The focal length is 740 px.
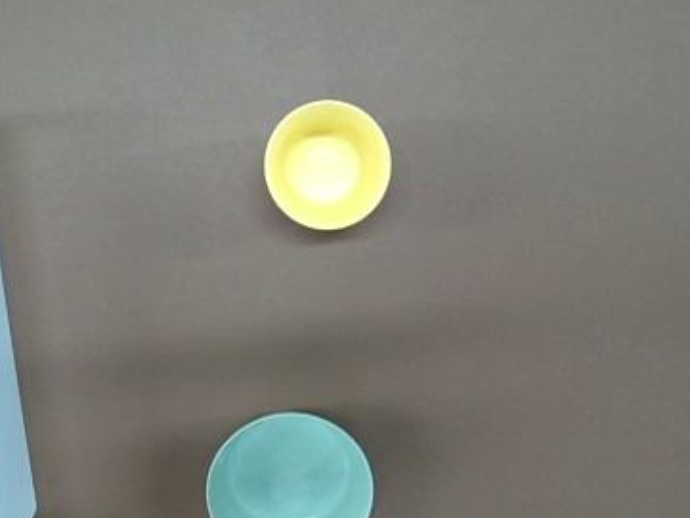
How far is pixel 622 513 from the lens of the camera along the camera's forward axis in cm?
59.1

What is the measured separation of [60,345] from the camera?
53.0 cm

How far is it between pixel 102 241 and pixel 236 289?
0.335ft

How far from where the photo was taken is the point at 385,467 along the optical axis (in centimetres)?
56.7

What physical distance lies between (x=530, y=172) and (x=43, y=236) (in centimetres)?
35.2

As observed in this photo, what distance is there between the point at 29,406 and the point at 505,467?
0.37 m

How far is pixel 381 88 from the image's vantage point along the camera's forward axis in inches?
20.99

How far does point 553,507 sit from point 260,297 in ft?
0.94

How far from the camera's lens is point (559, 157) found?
55.1 centimetres

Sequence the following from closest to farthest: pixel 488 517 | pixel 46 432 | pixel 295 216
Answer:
pixel 295 216
pixel 46 432
pixel 488 517

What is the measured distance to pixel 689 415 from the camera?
0.59 metres

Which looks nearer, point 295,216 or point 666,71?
point 295,216

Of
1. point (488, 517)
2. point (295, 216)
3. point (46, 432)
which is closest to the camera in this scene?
point (295, 216)

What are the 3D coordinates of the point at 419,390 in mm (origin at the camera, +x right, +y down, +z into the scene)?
(56, 101, 562)

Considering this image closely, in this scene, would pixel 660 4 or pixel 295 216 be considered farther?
pixel 660 4

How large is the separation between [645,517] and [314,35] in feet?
1.48

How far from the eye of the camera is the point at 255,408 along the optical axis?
551mm

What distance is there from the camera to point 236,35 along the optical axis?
1.702 ft

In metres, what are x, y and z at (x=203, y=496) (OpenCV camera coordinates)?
(-0.110, 0.185, 0.556)

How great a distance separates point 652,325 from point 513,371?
11.0cm

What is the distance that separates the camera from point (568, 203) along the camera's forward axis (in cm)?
55.6

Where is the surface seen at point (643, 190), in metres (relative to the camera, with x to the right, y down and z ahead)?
(0.214, -0.048, 0.561)

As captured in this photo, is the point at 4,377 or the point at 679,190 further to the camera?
the point at 679,190
